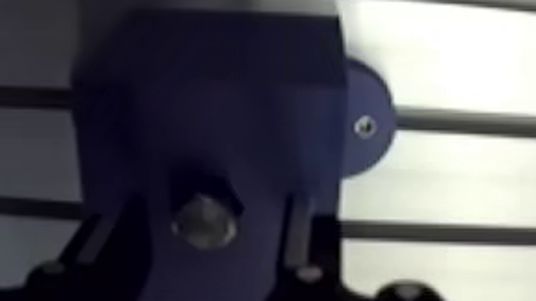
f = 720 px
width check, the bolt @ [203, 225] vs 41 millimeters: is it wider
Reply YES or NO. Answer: NO
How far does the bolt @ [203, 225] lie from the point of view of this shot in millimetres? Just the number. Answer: 190
